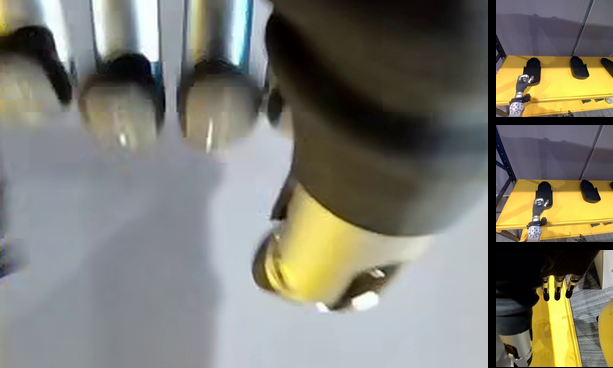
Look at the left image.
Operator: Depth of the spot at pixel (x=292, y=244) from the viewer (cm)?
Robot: 9.3
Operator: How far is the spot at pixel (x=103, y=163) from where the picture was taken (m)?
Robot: 0.723
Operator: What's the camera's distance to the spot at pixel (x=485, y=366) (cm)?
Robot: 98.1
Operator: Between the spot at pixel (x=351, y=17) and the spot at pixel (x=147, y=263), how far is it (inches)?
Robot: 28.6
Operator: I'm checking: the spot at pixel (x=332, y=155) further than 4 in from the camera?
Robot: Nope
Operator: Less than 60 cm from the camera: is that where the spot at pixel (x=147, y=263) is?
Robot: Nope
